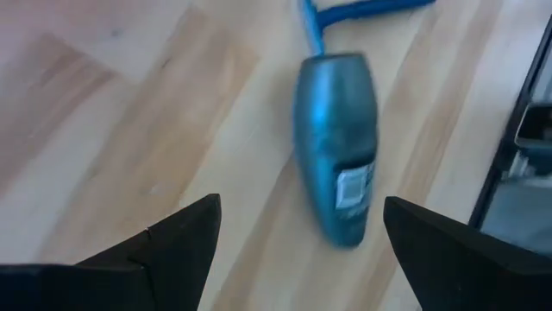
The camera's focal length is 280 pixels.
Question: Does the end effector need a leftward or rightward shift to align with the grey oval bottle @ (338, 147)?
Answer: right

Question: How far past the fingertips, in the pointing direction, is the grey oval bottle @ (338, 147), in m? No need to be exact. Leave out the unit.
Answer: 0.04

